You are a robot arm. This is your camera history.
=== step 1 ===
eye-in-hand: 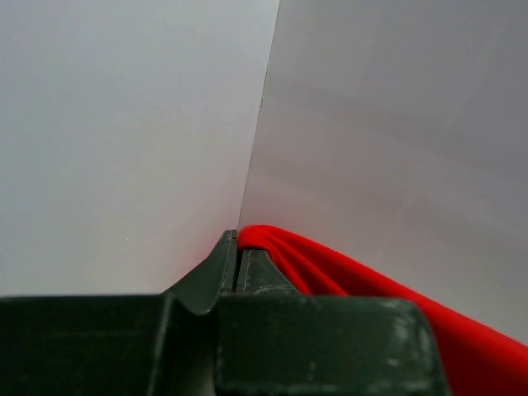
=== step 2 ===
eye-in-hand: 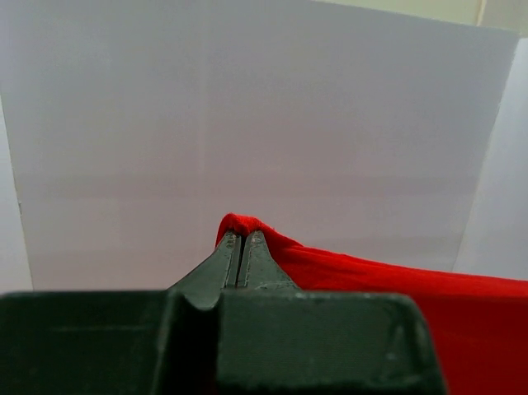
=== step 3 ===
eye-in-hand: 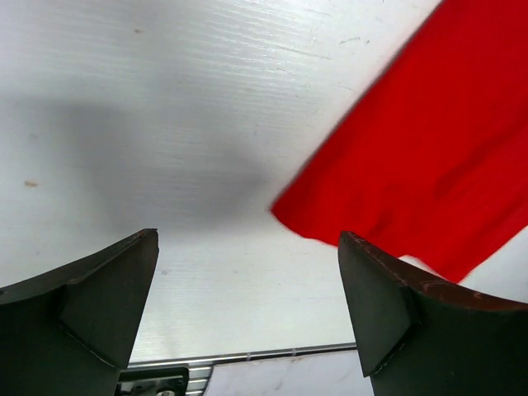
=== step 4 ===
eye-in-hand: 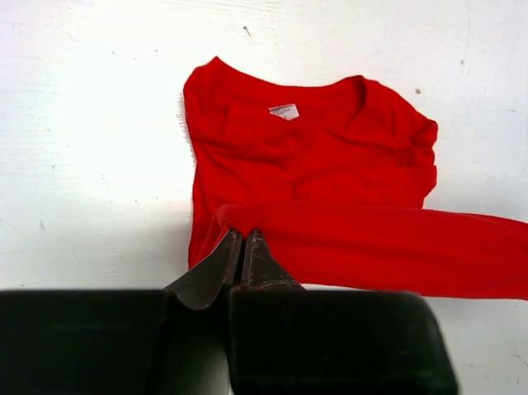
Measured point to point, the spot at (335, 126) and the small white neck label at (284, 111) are 59 millimetres apart.
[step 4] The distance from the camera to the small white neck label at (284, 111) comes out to 321 millimetres.
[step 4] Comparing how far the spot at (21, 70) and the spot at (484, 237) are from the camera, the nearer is the spot at (484, 237).
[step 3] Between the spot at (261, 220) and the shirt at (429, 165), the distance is 124 millimetres.
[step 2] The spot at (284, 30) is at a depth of 701 millimetres.
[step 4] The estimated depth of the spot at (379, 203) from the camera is 351 millimetres.
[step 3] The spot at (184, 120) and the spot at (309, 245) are 140 millimetres apart.
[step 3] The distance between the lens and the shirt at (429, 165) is 225 millimetres.
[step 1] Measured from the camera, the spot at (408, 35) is 598 millimetres away.
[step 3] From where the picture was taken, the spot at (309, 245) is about 256 millimetres away.
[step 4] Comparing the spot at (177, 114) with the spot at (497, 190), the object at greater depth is the spot at (497, 190).
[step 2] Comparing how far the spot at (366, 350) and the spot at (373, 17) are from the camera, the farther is the spot at (373, 17).
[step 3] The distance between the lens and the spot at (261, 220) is 227 millimetres.
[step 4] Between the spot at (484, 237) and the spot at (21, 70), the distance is 361 millimetres.
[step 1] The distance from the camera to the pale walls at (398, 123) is 670 millimetres.
